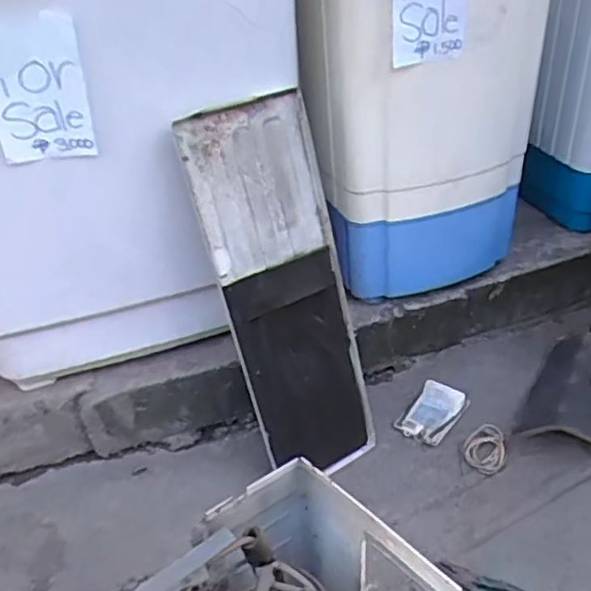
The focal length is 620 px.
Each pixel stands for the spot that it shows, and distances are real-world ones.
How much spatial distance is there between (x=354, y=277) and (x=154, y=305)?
1.418 feet

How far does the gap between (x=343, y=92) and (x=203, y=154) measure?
392mm

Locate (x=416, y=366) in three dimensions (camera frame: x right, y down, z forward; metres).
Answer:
(0.294, 0.173, 1.499)

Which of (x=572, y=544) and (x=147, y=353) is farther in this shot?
(x=147, y=353)

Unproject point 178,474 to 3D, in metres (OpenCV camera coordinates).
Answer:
(-0.251, 0.386, 1.331)

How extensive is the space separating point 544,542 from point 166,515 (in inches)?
28.83

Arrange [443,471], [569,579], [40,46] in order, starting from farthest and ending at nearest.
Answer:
1. [443,471]
2. [569,579]
3. [40,46]

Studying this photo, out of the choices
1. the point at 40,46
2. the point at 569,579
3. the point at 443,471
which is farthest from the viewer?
the point at 443,471

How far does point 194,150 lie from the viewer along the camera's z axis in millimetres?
1046

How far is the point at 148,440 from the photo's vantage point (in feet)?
4.538

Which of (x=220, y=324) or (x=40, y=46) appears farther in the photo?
(x=220, y=324)

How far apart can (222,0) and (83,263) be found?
51.6 cm

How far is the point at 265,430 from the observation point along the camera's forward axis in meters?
1.223

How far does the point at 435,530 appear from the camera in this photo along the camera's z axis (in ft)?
3.881

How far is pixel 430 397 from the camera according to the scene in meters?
1.396

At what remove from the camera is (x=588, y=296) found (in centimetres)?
157.2

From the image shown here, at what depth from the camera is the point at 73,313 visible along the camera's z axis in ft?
3.910

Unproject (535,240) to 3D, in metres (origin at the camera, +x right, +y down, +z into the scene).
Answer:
(0.619, -0.142, 1.588)

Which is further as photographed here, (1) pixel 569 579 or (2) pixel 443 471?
(2) pixel 443 471

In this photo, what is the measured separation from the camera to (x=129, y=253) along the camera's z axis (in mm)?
1136

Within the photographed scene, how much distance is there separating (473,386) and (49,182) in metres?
0.975

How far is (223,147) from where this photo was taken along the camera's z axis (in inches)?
41.91

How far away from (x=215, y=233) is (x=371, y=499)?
0.621 metres
